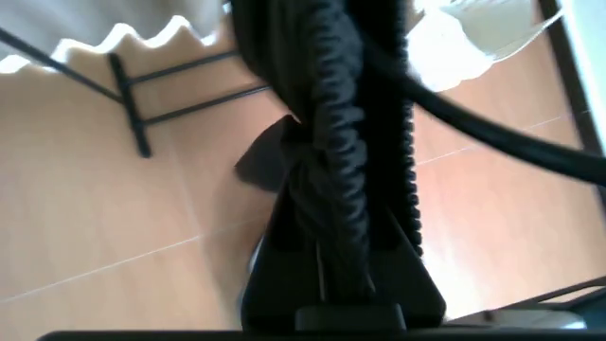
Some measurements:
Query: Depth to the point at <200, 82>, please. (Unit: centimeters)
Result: about 119.1 cm
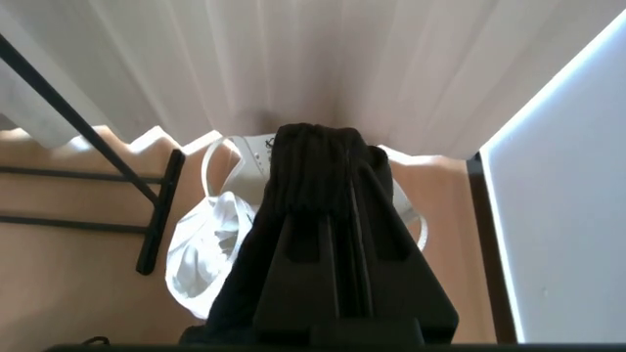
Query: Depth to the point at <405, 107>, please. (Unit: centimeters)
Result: about 87.8 cm
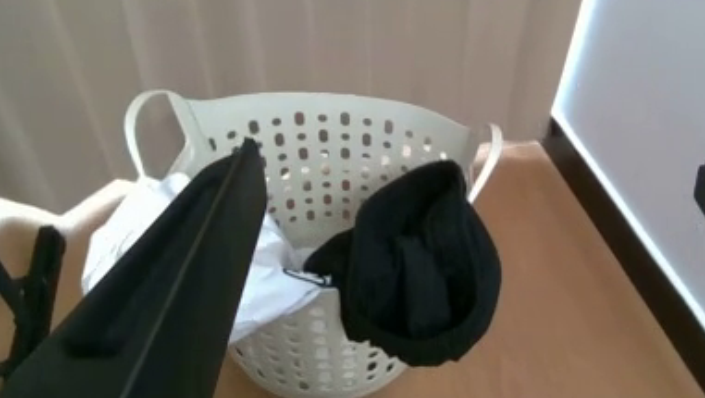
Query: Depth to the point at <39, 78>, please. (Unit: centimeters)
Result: about 101.0 cm
